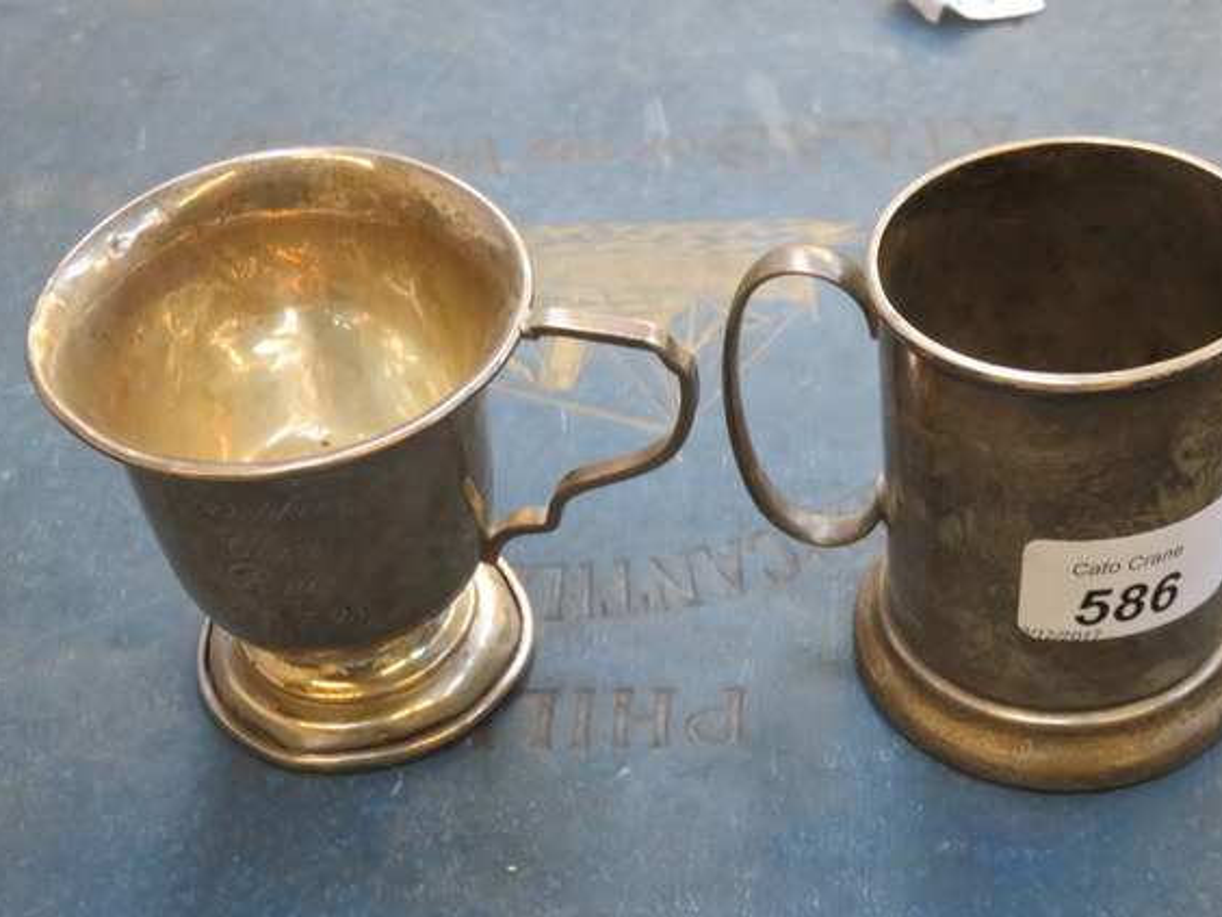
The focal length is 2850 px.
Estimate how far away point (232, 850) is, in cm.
45.4
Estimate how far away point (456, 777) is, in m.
0.46
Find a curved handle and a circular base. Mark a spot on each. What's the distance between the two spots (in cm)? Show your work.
Curved handle: at (737, 410), depth ≈ 45.2 cm
Circular base: at (1060, 733), depth ≈ 45.3 cm
Gap in the image plane ≈ 7.3 cm
Depth gap = 45.3 - 45.2 = 0.1 cm
Straight-line distance = √(gap in the image plane² + depth gap²) = √(7.3² + 0.1²) = 7.3 cm
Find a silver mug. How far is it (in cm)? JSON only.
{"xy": [321, 436], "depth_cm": 50.6}
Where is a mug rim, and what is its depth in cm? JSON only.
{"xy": [183, 194], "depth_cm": 47.0}
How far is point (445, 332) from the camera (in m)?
0.48
